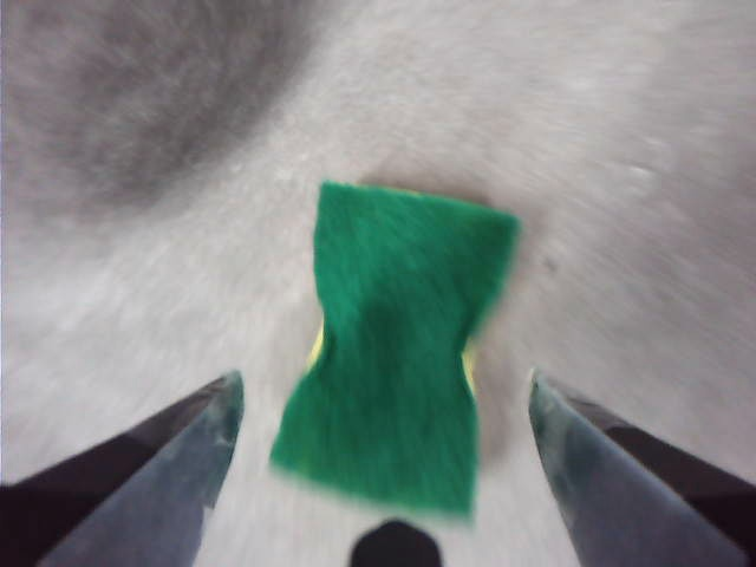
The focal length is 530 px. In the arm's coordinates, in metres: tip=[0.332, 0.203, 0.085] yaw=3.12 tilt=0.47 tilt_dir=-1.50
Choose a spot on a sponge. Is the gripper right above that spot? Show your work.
Sponge: pixel (379, 424)
Where the gripper would land: (390, 372)
Error right in the image ≈ -0.003 m
Error up in the image ≈ -0.016 m
Image right, in the arm's axes = (cos(yaw), sin(yaw)) = (cos(3.12), sin(3.12)) = (-1.000, 0.022)
Image up, in the arm's axes = (-sin(yaw), cos(yaw)) = (-0.022, -1.000)
Move = error right · image right + error up · image up = -0.003 · (-1.000, 0.022) + (-0.016) · (-0.022, -1.000) = (0.003, 0.016) m
Target = tip + move = (0.332, 0.203) + (0.003, 0.016) = (0.335, 0.219) m
Length of the move = √(0.003² + 0.016²) = 0.016 m
Lined up (within 0.02 m)? 0.016 < 0.02, so yes
